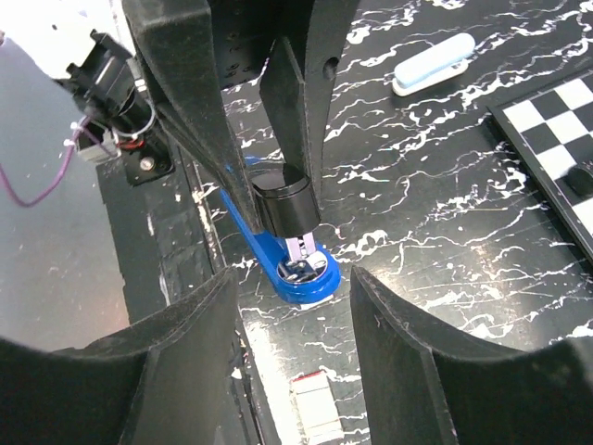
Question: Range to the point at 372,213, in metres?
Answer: 0.462 m.

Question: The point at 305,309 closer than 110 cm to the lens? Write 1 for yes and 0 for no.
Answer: 1

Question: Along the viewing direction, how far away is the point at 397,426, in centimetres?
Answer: 8.0 cm.

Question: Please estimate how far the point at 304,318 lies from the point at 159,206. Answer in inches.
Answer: 9.8 in.

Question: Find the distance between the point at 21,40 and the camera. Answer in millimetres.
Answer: 355 mm.

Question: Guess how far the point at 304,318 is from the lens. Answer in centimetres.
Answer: 43.5 cm.

